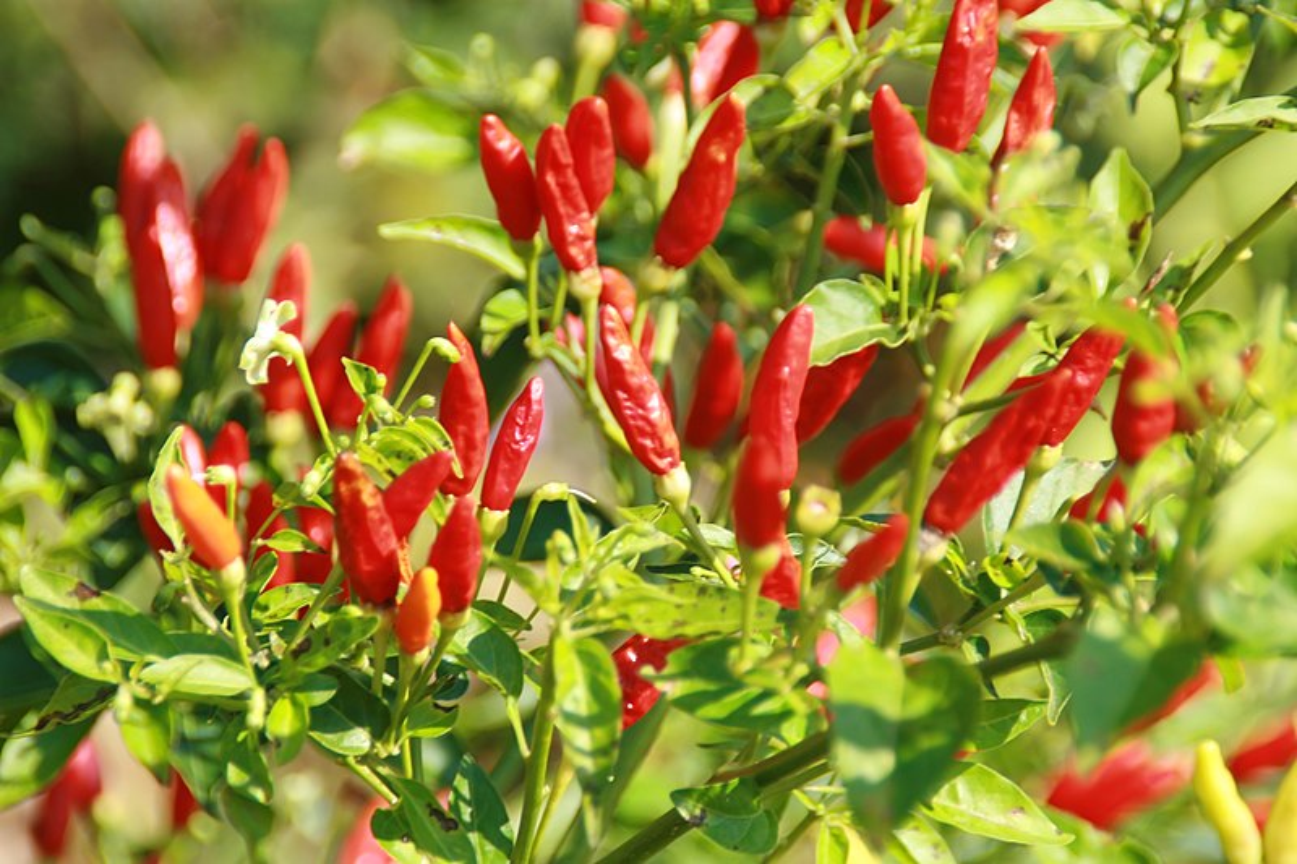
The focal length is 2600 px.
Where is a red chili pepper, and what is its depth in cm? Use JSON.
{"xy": [158, 245], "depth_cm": 45.7}
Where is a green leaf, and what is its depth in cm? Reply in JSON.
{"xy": [993, 809], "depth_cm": 36.3}
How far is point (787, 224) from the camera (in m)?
0.469
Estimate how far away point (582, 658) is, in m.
0.336
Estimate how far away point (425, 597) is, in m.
0.352
